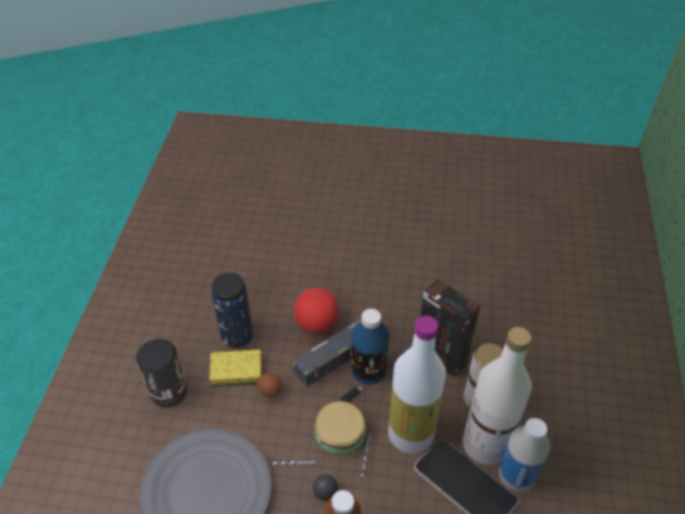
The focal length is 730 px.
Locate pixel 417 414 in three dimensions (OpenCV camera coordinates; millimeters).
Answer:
(114, 238, 1103)

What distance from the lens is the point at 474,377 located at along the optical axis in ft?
3.90

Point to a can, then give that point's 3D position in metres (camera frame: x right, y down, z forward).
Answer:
(339, 427), at (-0.004, 0.280, 1.189)

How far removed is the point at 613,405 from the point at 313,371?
1.691 ft

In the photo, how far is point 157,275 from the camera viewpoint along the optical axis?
4.779 ft

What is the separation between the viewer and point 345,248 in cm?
150.7

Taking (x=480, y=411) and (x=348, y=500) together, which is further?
(x=480, y=411)

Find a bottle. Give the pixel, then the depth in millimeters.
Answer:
[524, 455], 1076 millimeters

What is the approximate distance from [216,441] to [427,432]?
34.7cm

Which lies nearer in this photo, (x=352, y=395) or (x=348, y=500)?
(x=348, y=500)

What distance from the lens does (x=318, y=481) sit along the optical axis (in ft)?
3.69

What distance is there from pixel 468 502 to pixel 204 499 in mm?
414

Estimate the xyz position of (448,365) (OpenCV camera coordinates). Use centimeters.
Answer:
(18.5, 19.0, 128.4)

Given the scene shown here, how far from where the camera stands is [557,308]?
140.1 centimetres

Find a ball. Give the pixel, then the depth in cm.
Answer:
(269, 385), 123.8 cm

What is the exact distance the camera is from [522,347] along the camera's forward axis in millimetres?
981

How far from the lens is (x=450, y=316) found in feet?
3.92

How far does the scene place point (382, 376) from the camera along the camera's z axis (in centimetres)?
128.4

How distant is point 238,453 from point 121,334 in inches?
13.74

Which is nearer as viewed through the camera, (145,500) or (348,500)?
(348,500)
